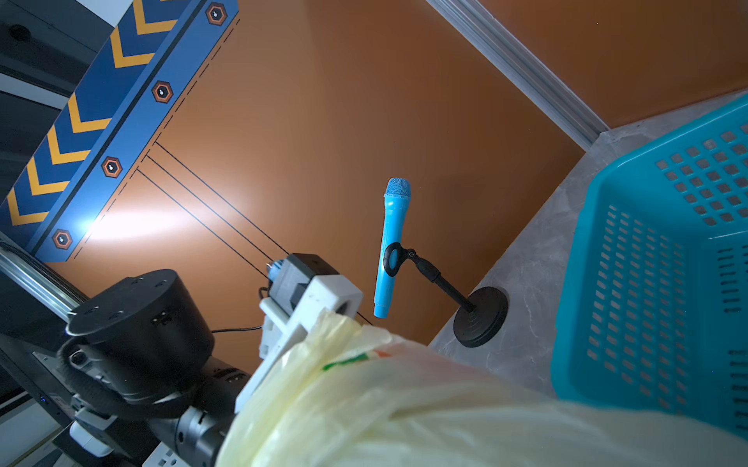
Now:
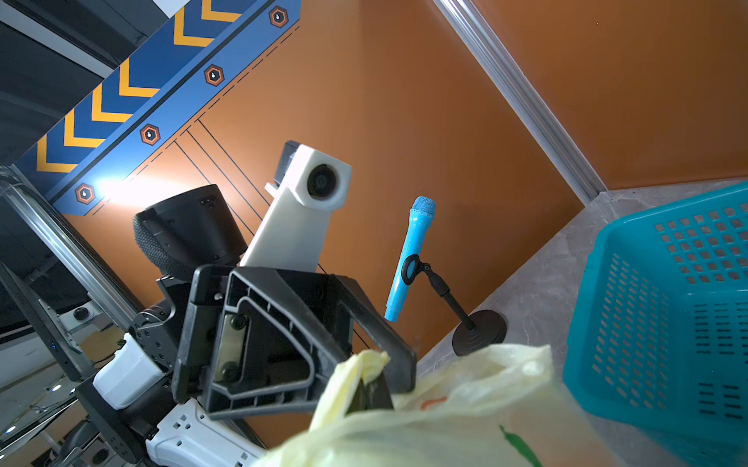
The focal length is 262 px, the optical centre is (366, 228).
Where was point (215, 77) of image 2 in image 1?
[164, 94]
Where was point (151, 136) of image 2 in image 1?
[113, 168]
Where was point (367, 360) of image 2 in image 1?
moved
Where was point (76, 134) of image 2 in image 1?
[41, 182]
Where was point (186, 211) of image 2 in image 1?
moved
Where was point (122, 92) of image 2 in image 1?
[75, 130]
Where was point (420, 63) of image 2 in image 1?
[376, 30]
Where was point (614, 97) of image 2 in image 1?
[598, 19]
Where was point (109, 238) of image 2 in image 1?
[94, 279]
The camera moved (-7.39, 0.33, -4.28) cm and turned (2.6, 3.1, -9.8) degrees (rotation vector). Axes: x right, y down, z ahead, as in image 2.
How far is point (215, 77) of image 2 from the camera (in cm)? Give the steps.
Same point in image 1: (164, 94)
Lens distortion: small, but non-square pixels can throw off triangulation
Depth ≈ 61.3 cm
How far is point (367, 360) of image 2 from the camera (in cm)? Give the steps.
Same point in image 1: it moved, so can't triangulate
Depth ≈ 8.9 cm
